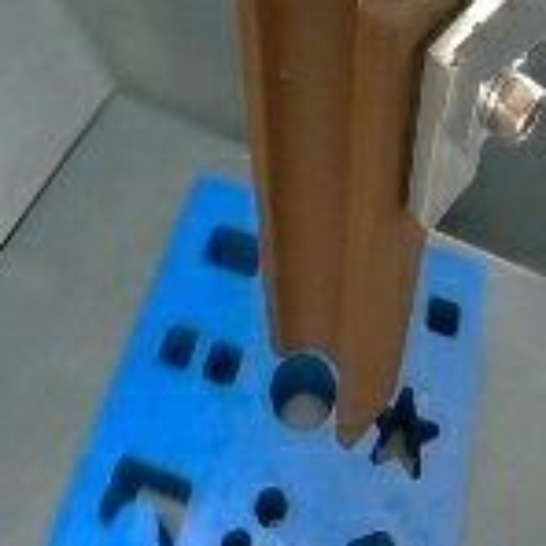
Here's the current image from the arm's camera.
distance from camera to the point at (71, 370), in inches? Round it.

That's 18 inches.

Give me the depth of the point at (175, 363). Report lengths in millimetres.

423 millimetres or so.

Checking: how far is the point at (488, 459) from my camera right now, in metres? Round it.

About 0.40 metres.

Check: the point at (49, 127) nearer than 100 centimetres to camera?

Yes.

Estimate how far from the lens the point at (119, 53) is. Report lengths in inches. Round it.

22 inches or so.

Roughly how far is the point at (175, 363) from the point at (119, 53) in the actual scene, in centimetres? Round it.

Around 26 centimetres, point to point.

